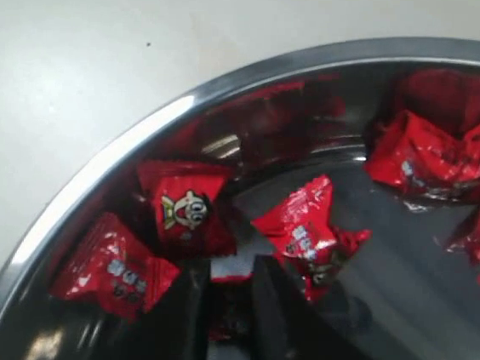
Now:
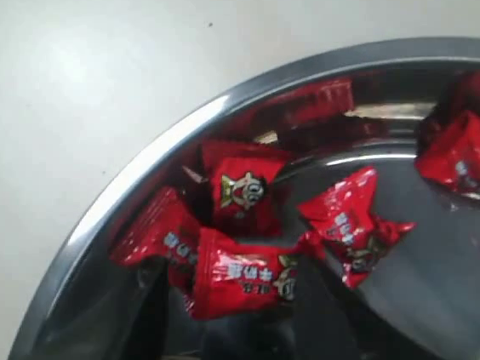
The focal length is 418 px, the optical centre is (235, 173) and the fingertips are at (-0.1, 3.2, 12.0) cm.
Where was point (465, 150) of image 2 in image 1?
[408, 149]
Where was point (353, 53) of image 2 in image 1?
[288, 60]
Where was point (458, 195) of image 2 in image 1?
[410, 196]
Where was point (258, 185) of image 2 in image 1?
[201, 203]
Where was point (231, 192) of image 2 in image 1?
[173, 213]
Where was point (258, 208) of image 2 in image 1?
[206, 228]
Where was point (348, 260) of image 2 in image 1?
[309, 275]
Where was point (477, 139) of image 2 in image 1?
[419, 137]
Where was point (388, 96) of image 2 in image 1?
[331, 101]
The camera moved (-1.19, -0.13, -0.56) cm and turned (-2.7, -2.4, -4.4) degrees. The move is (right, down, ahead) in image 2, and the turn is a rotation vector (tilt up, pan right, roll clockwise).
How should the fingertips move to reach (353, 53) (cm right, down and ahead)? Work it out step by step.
In image 1: (288, 60)
Lens distortion: small
With the camera's turn undone = (288, 60) rotated by (2.7, 2.4, 4.4) degrees = (316, 43)
Shift in x = 316 - 353 = -37 px
Pixels from centre = 316 - 235 = 81 px
Depth = (focal length · move right - pixels from centre · move ahead) / shift = (418 · (-1.19) - 81 · (-0.56)) / (-37) = (-497.42 - (-45.36)) / (-37) = -452.06 / (-37) = 12.2 cm
Right of the camera = (x - centre x) · depth / focal length = (353 - 235) · 12.2 / 418 = 3.4 cm
Down from the camera = (y - centre y) · depth / focal length = (53 - 173) · 12.2 / 418 = -3.5 cm
From the fingertips = (right, down, depth) - fingertips = (3.4, -3.5, 12.2) - (-0.1, 3.2, 12.0) = (3.5, -6.7, 0.2) cm
Between the fingers? no
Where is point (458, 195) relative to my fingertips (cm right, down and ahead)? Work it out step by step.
In image 1: (410, 196)
Lens distortion: small
With the camera's turn undone = (410, 196) rotated by (2.7, 2.4, 4.4) degrees = (429, 191)
Shift in x = 429 - 458 = -29 px
Pixels from centre = 429 - 235 = 194 px
Depth = (focal length · move right - pixels from centre · move ahead) / shift = (418 · (-1.19) - 194 · (-0.56)) / (-29) = (-497.42 - (-108.64)) / (-29) = -388.78 / (-29) = 13.4 cm
Right of the camera = (x - centre x) · depth / focal length = (458 - 235) · 13.4 / 418 = 7.1 cm
Down from the camera = (y - centre y) · depth / focal length = (195 - 173) · 13.4 / 418 = 0.7 cm
From the fingertips = (right, down, depth) - fingertips = (7.1, 0.7, 13.4) - (-0.1, 3.2, 12.0) = (7.2, -2.5, 1.4) cm
Between the fingers? no
